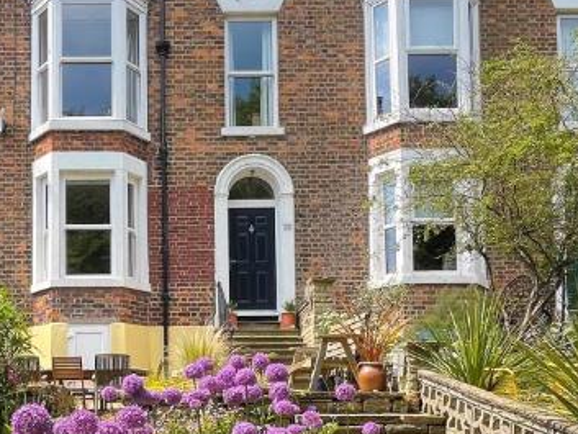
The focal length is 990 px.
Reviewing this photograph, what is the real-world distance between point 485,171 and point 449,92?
3.82 meters

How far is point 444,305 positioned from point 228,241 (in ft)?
13.2

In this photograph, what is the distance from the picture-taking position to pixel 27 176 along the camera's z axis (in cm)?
1647

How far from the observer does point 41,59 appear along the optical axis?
1675cm

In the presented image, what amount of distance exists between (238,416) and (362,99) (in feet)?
35.4

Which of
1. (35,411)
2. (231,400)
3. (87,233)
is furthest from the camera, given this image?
(87,233)

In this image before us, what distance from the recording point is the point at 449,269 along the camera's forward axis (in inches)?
657

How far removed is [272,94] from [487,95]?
3553 mm

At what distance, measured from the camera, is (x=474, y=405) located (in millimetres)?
9633

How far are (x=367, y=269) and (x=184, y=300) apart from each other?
10.2 feet

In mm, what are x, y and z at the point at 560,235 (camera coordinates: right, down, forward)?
(3534, 254, 14243)

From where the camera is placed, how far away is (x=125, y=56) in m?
16.5

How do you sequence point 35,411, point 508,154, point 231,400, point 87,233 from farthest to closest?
1. point 87,233
2. point 508,154
3. point 231,400
4. point 35,411

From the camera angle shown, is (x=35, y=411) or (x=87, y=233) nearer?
(x=35, y=411)

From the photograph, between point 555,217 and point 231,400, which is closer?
point 231,400

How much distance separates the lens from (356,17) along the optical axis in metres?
17.8

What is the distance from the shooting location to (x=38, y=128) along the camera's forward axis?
53.9 ft

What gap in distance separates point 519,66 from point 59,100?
7124 mm

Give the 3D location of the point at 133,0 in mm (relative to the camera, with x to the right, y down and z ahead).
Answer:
(-2668, -3715, 16855)

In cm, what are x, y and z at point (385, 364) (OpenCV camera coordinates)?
(115, 184, 1276)

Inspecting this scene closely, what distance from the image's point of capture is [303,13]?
17673 mm

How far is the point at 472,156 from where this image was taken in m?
14.1

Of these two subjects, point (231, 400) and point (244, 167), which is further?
point (244, 167)
